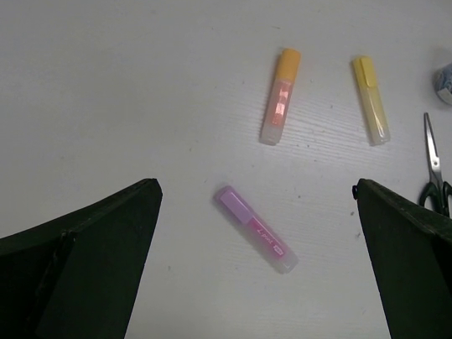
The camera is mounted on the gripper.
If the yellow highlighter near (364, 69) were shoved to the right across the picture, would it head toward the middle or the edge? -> the edge
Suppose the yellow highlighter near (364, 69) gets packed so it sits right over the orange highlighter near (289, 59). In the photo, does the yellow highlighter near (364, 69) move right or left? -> left
